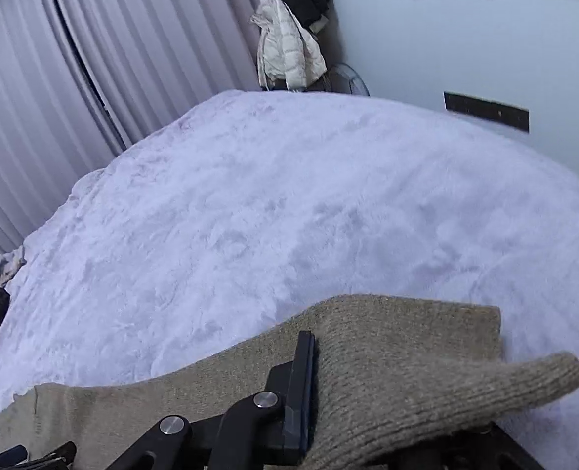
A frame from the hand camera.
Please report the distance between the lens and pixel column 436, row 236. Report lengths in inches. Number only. 7.4
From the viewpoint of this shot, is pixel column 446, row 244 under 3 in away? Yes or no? No.
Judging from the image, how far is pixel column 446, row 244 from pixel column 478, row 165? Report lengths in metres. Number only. 0.097
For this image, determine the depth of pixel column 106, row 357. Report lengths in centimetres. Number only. 26.7
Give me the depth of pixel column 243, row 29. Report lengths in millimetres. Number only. 1559
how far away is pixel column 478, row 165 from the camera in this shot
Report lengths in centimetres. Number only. 22.0
